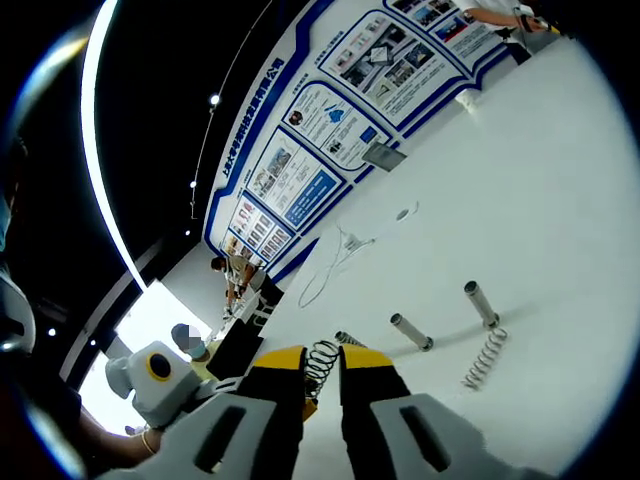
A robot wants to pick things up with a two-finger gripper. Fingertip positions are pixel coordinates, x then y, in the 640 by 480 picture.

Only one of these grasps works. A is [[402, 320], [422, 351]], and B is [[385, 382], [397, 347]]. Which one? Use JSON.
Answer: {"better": "A", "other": "misses"}

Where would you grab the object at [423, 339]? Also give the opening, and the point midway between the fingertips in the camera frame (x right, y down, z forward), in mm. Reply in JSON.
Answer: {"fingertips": [[410, 350], [415, 317]], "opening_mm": 38, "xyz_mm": [86, 83, 177]}

